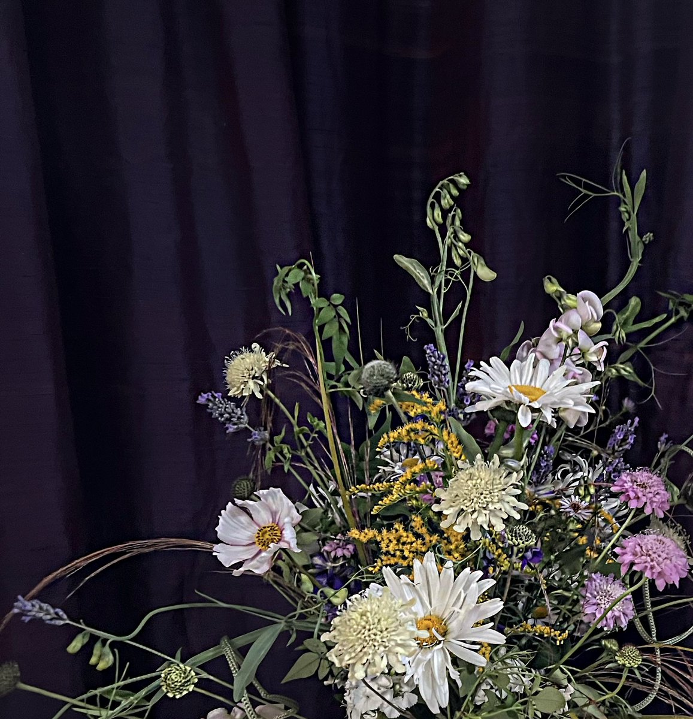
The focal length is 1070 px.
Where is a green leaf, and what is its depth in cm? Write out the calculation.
Position in the image: (255, 658)
Edge pixels: (233, 700), (277, 623)
Size in the image = √((277 − 233)² + (700 − 623)²) = 89 px
Physical size ≈ 5.7 cm
Distance from the camera = focal length × physical size ÷ size in the image = 1070 × 5.7 ÷ 89 = 68.5 cm
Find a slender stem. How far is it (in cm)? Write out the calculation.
Position in the image: (462, 328)
Edge pixels: (455, 390), (471, 269)
Size in the image = √((471 − 455)² + (390 − 269)²) = 122 px
Physical size ≈ 9.3 cm
Distance from the camera = focal length × physical size ÷ size in the image = 1070 × 9.3 ÷ 122 = 81.6 cm
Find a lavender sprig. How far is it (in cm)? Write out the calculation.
Position in the image: (38, 611)
Edge pixels: (14, 604), (68, 619)
Size in the image = √((68 − 14)² + (619 − 604)²) = 56 px
Physical size ≈ 3.5 cm
Distance from the camera = focal length × physical size ÷ size in the image = 1070 × 3.5 ÷ 56 = 66.9 cm
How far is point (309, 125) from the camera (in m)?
1.01
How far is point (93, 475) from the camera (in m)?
0.98
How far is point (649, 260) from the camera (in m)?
0.97
